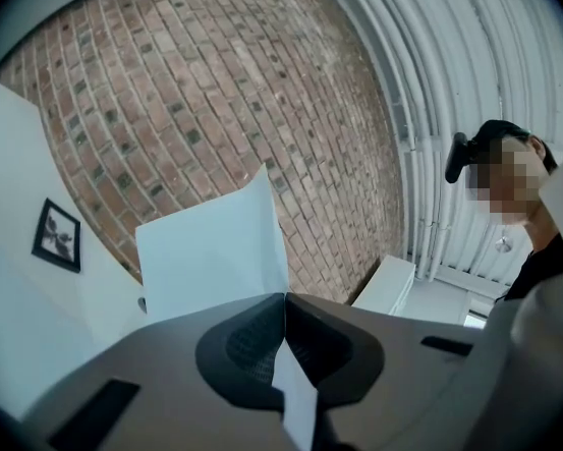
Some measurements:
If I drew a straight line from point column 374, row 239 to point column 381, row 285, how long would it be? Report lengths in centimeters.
37.9 centimeters
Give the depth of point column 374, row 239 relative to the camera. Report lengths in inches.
45.9 inches
